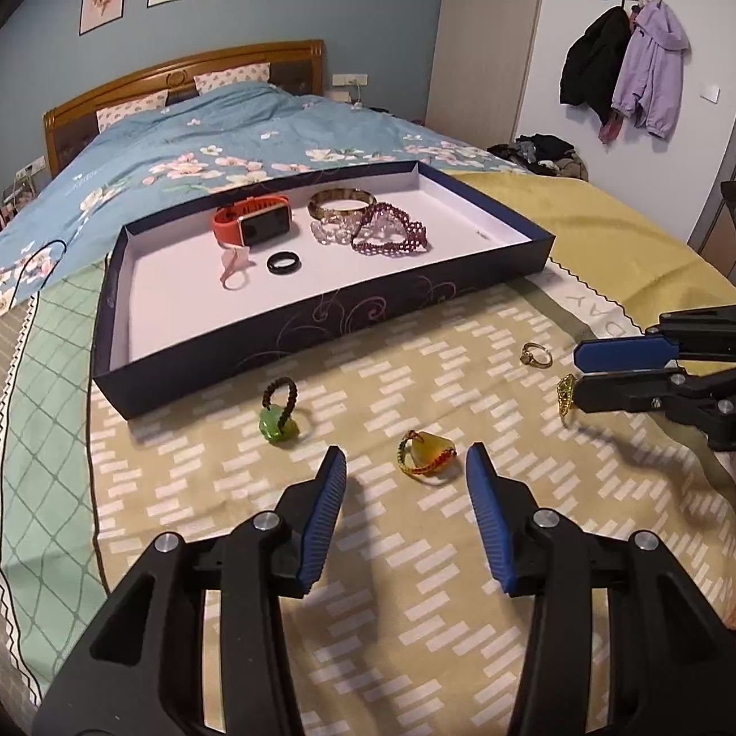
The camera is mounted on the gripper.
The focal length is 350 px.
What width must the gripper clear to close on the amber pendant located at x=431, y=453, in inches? I'd estimate 0.9 in.
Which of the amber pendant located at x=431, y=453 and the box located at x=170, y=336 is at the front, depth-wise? the amber pendant
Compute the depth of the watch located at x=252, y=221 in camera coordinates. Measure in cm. It's roughly 21.8 cm from the lens.
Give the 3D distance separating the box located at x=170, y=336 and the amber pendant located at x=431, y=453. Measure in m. Around 0.158 m, point to point.
